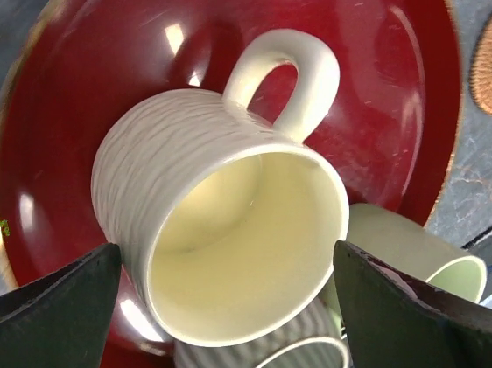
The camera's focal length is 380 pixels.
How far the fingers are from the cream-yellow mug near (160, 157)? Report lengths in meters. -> 0.044 meters
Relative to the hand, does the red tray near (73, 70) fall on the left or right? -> left
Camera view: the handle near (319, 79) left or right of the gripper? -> right
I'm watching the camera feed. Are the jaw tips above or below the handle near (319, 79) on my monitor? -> below
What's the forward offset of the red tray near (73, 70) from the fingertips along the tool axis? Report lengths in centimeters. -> 7.2 centimeters
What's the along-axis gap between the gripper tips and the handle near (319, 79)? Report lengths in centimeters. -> 4.4 centimeters
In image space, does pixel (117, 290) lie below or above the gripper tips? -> below
